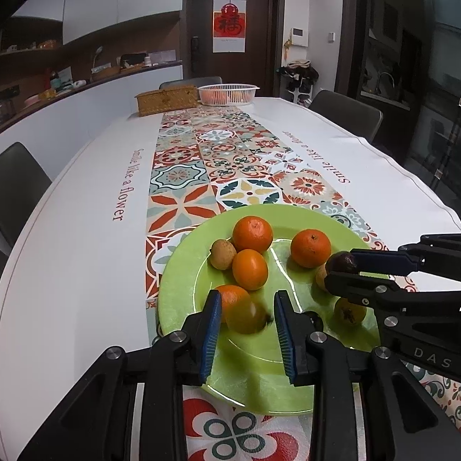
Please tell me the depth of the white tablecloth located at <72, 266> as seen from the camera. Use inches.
8 in
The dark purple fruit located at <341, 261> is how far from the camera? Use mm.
151 mm
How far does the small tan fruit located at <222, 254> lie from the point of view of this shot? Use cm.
20 cm
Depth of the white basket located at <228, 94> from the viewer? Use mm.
756 mm
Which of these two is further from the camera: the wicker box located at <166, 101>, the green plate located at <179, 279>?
the wicker box
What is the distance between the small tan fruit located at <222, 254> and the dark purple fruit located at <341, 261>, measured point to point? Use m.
0.10 m
